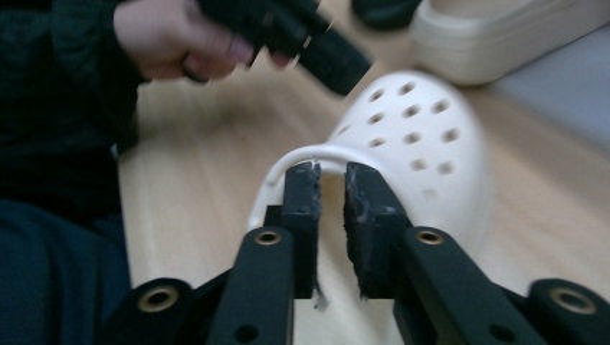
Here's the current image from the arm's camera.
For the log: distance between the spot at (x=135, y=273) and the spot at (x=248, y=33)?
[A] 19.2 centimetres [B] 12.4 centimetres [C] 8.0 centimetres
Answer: A
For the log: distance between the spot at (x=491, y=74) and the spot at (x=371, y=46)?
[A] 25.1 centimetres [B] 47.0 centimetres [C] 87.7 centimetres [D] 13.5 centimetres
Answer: D
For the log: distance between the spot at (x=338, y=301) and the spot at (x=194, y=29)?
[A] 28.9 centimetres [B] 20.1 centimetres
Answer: B
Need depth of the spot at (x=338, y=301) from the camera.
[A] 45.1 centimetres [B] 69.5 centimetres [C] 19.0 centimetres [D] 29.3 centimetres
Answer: C
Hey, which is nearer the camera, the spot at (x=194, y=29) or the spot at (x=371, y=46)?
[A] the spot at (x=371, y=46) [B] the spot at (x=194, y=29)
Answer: B
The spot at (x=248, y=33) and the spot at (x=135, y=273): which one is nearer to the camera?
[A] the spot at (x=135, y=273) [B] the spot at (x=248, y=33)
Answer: B
